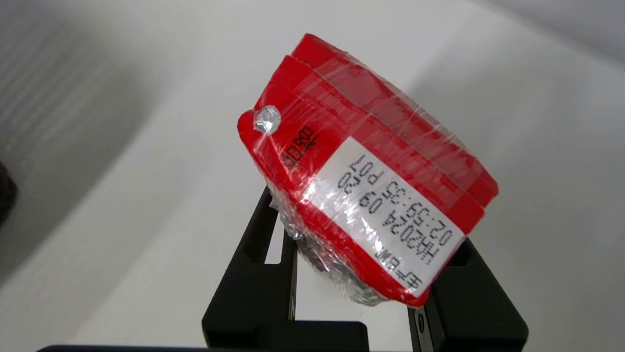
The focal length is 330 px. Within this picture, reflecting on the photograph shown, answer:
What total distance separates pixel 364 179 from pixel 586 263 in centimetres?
14.6

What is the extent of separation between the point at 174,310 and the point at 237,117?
0.372 ft

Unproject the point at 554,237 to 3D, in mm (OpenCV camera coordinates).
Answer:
(117, 30, 157)

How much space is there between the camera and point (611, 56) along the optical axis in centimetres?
18.2

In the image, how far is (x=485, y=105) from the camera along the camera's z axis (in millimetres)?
183

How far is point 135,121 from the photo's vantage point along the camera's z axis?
0.698ft

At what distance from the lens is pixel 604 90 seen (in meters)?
0.177

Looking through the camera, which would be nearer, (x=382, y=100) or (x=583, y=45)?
(x=382, y=100)

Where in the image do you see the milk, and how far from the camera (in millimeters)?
(364, 169), 73 millimeters

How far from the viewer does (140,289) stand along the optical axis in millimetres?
176

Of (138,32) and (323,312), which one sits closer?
(323,312)

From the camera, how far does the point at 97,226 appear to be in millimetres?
192

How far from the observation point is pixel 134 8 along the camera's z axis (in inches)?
9.74

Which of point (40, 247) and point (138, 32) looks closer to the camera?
point (40, 247)

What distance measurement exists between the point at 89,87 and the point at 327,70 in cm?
22.0

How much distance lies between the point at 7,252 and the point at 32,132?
0.080 meters

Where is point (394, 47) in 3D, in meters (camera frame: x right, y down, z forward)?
(0.051, -0.080, 0.203)

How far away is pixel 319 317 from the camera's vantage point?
0.159 m
